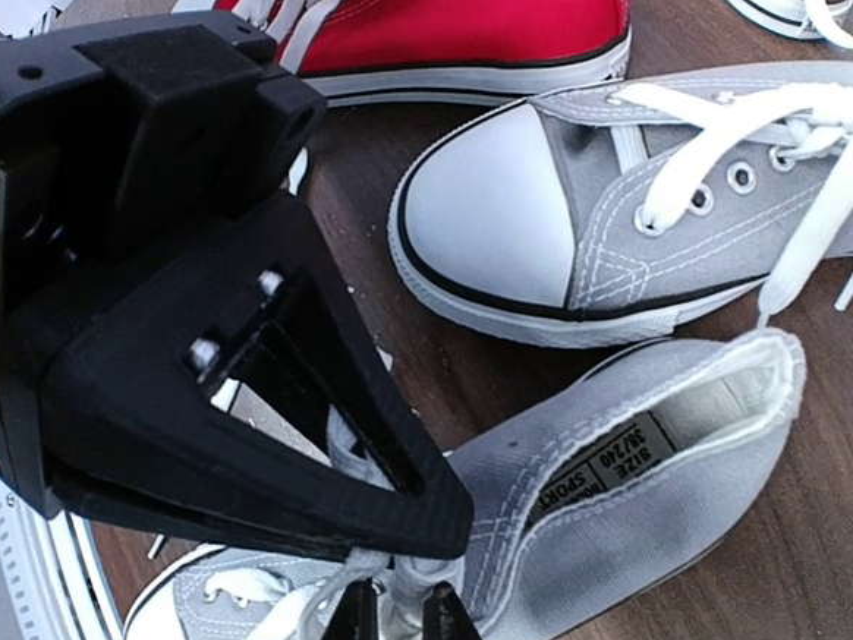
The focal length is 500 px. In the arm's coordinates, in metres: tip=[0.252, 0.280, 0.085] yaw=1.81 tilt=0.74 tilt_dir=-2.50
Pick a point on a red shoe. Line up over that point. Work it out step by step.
Red shoe: pixel (370, 46)
Going straight down, the gripper lands at: (399, 602)
Gap right in the picture ~ -0.019 m
Gap up in the picture ~ 0.188 m
Picture right, in the arm's axes = (cos(yaw), sin(yaw)) = (cos(1.81), sin(1.81)) = (-0.237, 0.972)
Picture up, in the arm's axes = (-sin(yaw), cos(yaw)) = (-0.972, -0.237)
Move = gap right * picture right + gap up * picture up = -0.019 * (-0.237, 0.972) + 0.188 * (-0.972, -0.237) = (-0.178, -0.063) m
Target = tip + move = (0.252, 0.280) + (-0.178, -0.063) = (0.074, 0.217) m
Distance to move = sqrt((-0.178)**2 + (-0.063)**2) = 0.189 m
Lined up already (within 0.02 m)? 0.189 >= 0.02, so no
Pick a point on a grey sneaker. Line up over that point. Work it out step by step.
Grey sneaker: pixel (594, 216)
Going straight down, the gripper lands at: (399, 602)
Gap right in the picture ~ 0.049 m
Gap up in the picture ~ 0.090 m
Picture right, in the arm's axes = (cos(yaw), sin(yaw)) = (cos(1.81), sin(1.81)) = (-0.237, 0.972)
Picture up, in the arm's axes = (-sin(yaw), cos(yaw)) = (-0.972, -0.237)
Move = gap right * picture right + gap up * picture up = 0.049 * (-0.237, 0.972) + 0.090 * (-0.972, -0.237) = (-0.099, 0.026) m
Target = tip + move = (0.252, 0.280) + (-0.099, 0.026) = (0.153, 0.306) m
Distance to move = sqrt((-0.099)**2 + 0.026**2) = 0.102 m
Lined up already (within 0.02 m)? 0.102 >= 0.02, so no
